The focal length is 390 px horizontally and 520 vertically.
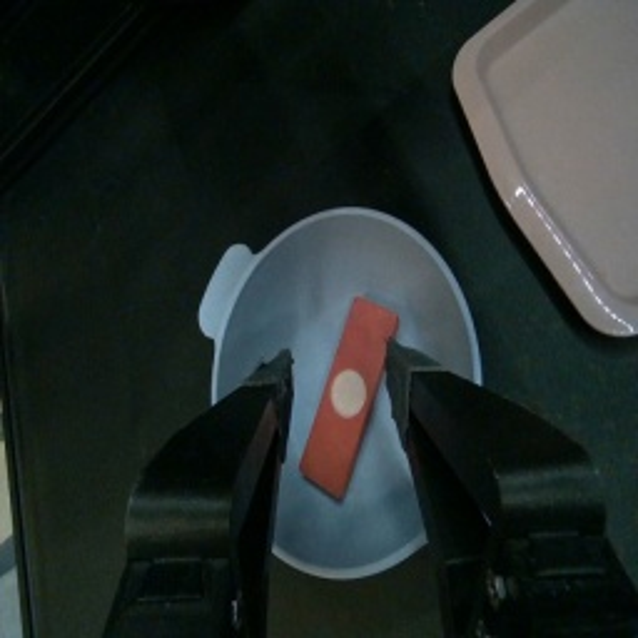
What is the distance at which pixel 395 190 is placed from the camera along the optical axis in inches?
9.43

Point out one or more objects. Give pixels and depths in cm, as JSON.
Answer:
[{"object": "bowl", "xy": [325, 290], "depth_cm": 22.0}]

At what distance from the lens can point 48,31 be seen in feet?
1.33

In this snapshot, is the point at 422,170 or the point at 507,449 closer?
the point at 507,449

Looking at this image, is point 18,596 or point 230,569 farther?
point 18,596

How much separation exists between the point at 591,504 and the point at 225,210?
0.837 ft

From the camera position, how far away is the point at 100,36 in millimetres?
364

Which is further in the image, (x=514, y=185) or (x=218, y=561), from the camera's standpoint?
(x=514, y=185)

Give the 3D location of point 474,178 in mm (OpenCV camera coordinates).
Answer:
(88, -60, 224)

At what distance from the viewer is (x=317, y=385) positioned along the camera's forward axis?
22.2cm

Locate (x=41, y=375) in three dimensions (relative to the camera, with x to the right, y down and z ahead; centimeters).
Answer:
(-22.1, 3.4, 30.6)

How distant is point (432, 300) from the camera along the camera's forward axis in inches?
7.36

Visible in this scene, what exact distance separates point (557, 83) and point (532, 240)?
0.08 metres

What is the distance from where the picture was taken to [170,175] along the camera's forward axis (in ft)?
1.01

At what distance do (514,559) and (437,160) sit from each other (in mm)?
198

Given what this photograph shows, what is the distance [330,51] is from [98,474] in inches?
10.97

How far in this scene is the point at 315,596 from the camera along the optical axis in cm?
20.2

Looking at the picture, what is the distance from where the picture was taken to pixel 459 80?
23.1 cm
